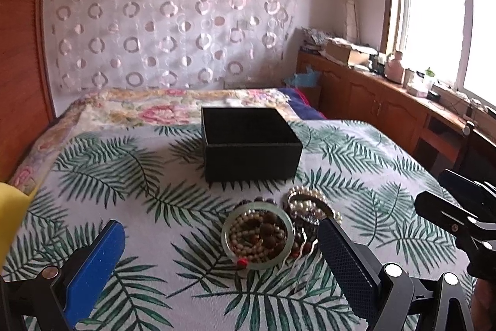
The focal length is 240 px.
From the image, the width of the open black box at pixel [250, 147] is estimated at 125 mm.
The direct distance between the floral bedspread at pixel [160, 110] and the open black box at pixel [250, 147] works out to 1044 mm.
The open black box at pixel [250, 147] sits 290 mm from the camera.
